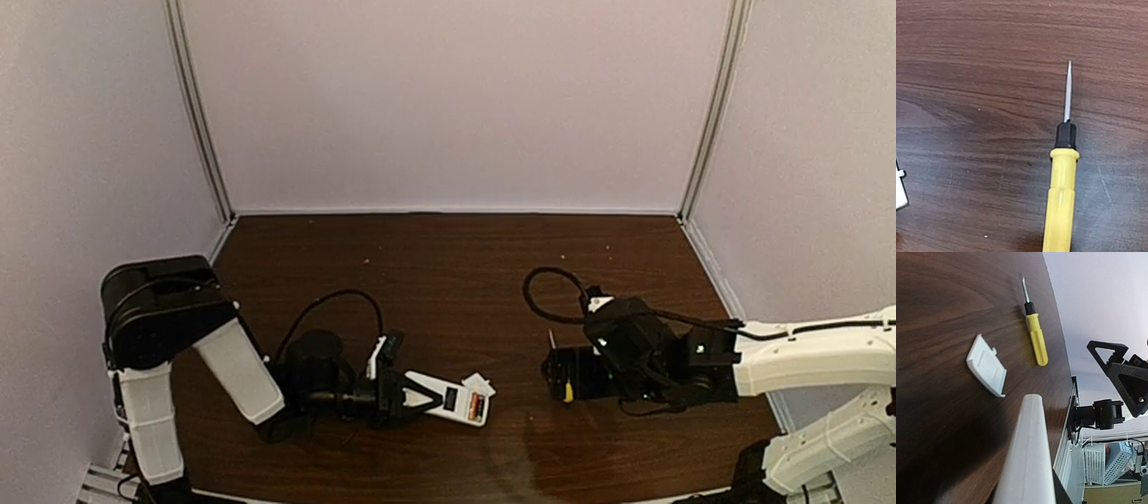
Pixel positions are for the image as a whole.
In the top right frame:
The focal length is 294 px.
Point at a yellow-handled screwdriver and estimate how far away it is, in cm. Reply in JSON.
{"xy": [1060, 205], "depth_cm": 16.9}
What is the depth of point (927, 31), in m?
0.26
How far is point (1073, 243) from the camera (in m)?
0.18
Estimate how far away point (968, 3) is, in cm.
26.3
